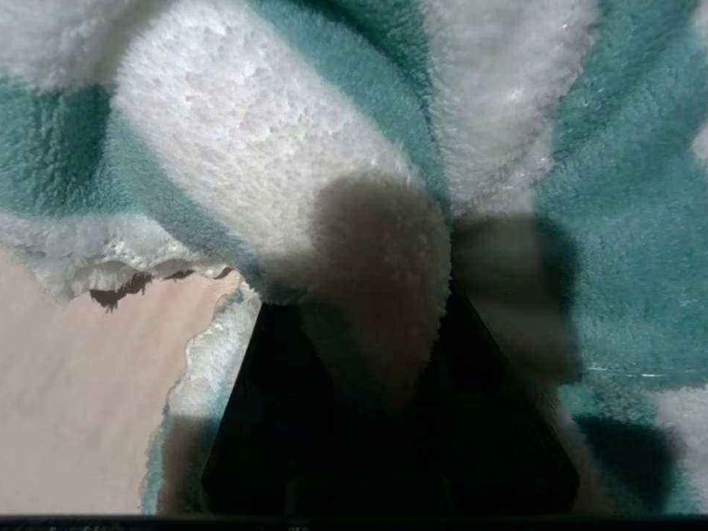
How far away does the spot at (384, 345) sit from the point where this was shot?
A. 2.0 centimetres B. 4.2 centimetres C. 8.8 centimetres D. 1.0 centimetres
C. 8.8 centimetres
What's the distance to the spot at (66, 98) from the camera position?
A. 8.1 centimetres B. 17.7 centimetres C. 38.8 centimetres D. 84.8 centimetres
A. 8.1 centimetres
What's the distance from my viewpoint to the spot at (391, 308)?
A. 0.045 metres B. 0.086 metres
B. 0.086 metres
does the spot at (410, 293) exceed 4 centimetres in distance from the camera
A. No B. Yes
B. Yes
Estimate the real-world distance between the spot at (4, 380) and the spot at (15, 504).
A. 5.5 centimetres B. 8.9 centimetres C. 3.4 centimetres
C. 3.4 centimetres
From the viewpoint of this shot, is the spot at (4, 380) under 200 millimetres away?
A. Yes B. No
A. Yes
